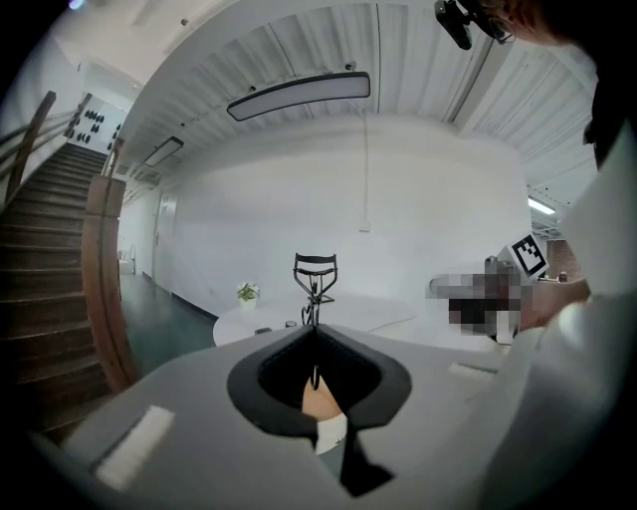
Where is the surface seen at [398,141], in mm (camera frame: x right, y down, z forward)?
(806, -1085, 1166)

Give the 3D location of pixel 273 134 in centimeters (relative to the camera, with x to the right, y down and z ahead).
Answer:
(-52.5, -143.7, 152.1)

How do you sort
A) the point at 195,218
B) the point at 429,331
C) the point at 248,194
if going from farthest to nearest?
the point at 195,218 → the point at 248,194 → the point at 429,331

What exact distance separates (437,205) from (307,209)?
1.196 m

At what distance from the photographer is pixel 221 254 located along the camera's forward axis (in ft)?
5.472

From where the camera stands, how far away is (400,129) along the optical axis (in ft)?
3.792

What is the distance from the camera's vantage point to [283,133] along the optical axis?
4.873 ft

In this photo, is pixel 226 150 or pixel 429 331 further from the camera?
pixel 226 150

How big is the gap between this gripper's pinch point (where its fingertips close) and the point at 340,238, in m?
1.228

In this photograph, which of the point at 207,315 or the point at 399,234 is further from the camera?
the point at 207,315

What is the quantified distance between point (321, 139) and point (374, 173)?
678mm

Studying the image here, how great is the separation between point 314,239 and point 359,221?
1.444ft

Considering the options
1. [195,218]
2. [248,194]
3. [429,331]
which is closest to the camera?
[429,331]

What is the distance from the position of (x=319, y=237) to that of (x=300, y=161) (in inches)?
32.94

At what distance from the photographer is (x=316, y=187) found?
137.4 centimetres

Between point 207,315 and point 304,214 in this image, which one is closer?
point 304,214

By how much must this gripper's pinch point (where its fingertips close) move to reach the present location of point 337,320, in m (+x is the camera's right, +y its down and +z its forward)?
(0.102, 0.291, 0.611)

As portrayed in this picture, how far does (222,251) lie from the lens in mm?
1662

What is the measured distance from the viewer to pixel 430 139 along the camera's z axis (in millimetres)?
1077

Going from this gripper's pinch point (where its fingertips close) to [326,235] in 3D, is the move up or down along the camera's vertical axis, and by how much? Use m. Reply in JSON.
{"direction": "up", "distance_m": 0.207}

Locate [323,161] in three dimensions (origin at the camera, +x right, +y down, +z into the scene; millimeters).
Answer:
(76, -901, 1356)

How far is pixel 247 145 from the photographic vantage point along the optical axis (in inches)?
63.64

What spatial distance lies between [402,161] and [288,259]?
1437mm

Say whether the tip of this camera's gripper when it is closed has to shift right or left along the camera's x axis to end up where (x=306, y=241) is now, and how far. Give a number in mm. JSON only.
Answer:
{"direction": "left", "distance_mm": 104}

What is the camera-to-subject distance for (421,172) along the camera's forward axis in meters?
1.117

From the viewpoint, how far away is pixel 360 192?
4.148ft

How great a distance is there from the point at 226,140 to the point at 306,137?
1328 millimetres
